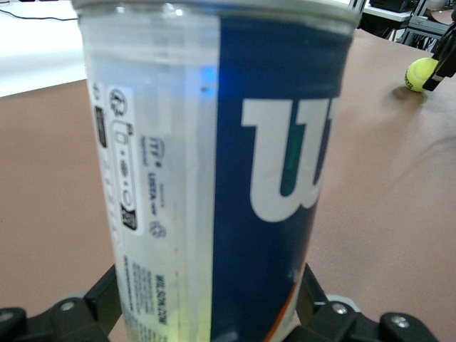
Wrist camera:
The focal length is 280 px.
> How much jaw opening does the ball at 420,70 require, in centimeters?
4.4 centimeters
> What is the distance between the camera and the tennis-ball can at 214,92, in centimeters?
7.6 centimeters
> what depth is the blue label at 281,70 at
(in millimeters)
74 millimeters
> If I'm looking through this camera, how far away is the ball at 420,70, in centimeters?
57.5 centimeters
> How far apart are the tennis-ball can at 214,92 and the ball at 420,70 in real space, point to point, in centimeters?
67.1 centimeters
